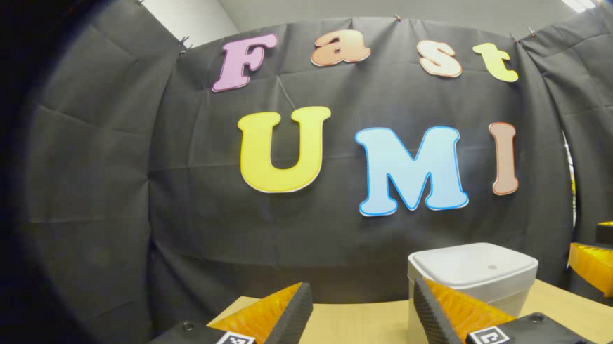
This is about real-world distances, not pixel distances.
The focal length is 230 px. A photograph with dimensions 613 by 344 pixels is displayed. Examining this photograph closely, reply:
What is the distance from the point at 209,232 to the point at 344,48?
92.5cm

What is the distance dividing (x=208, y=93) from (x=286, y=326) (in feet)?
3.147

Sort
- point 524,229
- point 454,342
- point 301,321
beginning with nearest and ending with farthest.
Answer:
point 454,342
point 301,321
point 524,229

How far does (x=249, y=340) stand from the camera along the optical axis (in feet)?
0.229

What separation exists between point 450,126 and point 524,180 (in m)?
0.361

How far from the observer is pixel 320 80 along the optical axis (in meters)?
0.744

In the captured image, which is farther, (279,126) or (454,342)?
(279,126)

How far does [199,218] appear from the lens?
2.495 ft

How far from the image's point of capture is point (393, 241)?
0.633 metres

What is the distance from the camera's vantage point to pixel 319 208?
27.04 inches

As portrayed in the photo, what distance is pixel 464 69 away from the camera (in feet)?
2.014

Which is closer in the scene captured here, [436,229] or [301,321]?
[301,321]

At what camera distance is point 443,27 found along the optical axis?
0.664 metres

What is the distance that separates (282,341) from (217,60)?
1102 millimetres

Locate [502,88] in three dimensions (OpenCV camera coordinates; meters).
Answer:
(0.685, -0.377, 0.538)

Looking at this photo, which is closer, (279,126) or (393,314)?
(393,314)

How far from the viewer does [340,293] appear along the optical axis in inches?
25.32

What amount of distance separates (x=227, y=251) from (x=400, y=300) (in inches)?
24.99

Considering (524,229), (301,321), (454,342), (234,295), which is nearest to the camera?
(454,342)

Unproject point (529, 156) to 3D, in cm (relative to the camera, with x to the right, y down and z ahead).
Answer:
(78.1, -8.3, 50.5)

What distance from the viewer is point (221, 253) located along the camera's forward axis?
73.2 centimetres

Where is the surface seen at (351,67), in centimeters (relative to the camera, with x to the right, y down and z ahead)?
(14.3, -43.8, 72.9)

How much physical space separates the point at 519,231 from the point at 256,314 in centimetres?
85.3
